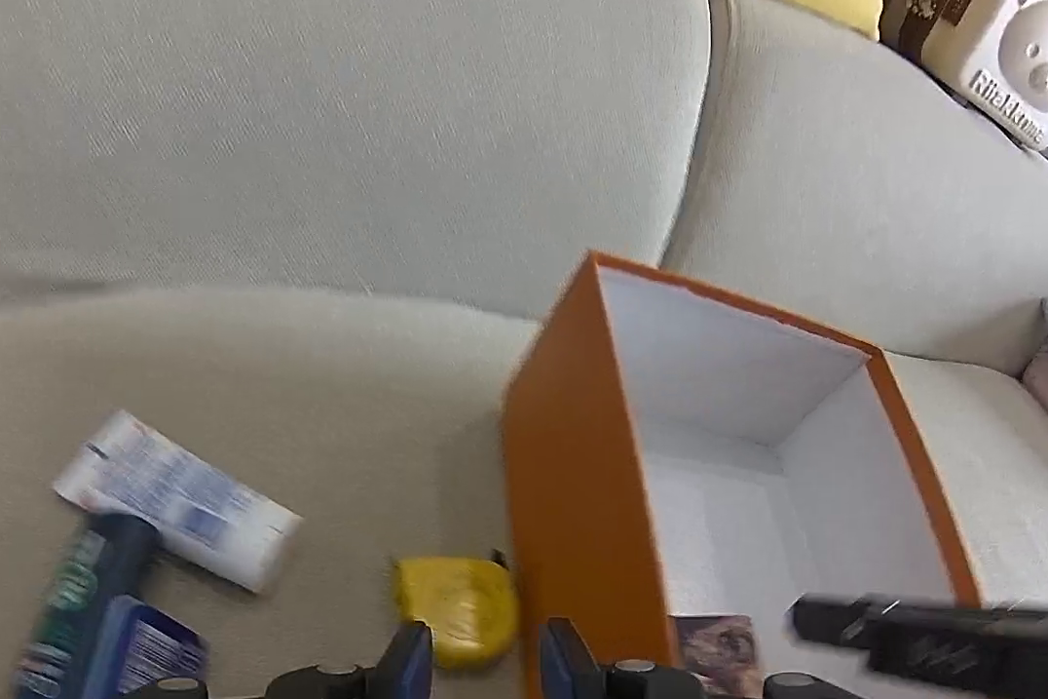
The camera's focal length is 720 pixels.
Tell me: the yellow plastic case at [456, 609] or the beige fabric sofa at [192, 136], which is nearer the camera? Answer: The yellow plastic case
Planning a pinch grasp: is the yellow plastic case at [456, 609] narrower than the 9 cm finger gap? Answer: Yes
